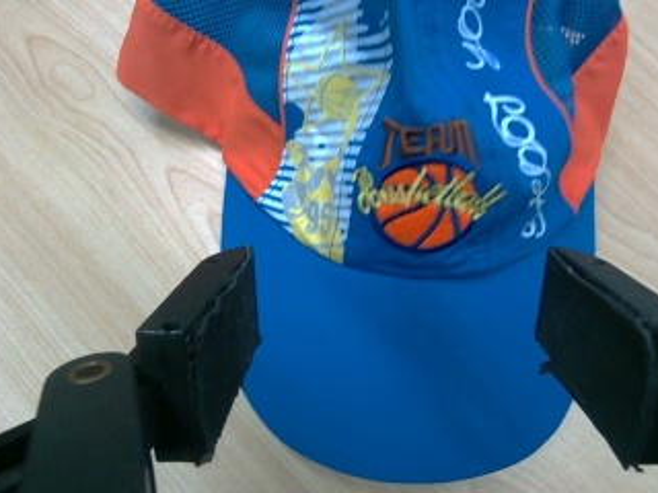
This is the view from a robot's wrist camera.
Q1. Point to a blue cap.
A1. (418, 309)

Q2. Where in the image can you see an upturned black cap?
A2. not in view

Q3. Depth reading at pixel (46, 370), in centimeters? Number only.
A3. 18.0

